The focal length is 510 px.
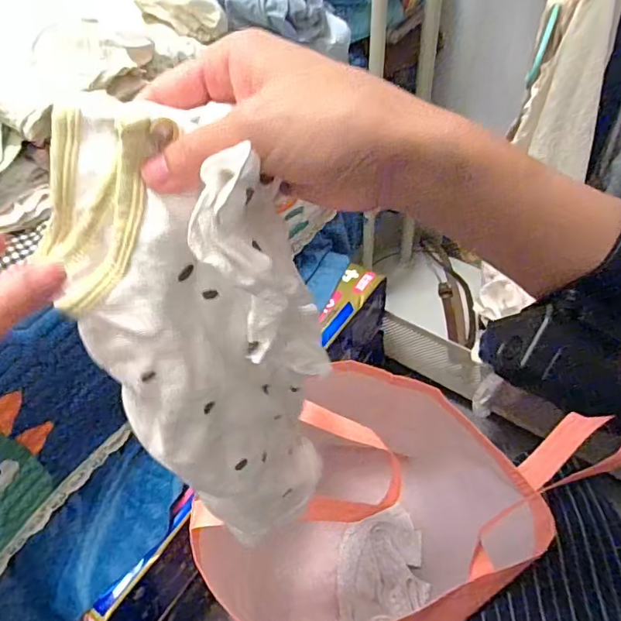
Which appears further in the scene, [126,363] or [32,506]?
[32,506]

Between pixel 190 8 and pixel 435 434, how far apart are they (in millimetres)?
576

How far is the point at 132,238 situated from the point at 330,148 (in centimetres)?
9.4

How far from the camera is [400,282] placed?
101.2 centimetres

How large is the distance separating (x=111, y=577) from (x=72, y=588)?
3.8 centimetres

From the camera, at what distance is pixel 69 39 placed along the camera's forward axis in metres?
0.421

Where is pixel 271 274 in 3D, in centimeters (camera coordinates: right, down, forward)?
(-1.6, -1.5, 21.2)

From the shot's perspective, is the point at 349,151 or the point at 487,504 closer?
the point at 349,151

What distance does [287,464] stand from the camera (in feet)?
1.342

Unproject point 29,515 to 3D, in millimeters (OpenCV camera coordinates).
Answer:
(-293, 214, 527)

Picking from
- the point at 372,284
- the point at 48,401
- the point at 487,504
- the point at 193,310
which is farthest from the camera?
the point at 372,284

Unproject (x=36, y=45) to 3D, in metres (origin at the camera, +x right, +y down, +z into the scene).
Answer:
(-0.219, -0.211, 0.402)

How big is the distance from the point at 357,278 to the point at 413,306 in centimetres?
29.3

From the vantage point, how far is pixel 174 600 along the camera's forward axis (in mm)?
609

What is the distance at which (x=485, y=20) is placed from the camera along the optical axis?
0.750m

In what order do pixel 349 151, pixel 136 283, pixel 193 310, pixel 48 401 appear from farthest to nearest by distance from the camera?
pixel 48 401, pixel 193 310, pixel 136 283, pixel 349 151

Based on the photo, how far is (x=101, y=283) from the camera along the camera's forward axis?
226 mm

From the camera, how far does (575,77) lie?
0.367 metres

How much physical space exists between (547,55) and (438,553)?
2.128 feet

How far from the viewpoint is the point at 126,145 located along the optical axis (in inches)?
7.73

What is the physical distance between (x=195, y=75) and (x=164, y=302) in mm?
98

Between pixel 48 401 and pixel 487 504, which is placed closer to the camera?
pixel 48 401

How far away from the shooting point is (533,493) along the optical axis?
50.4 centimetres
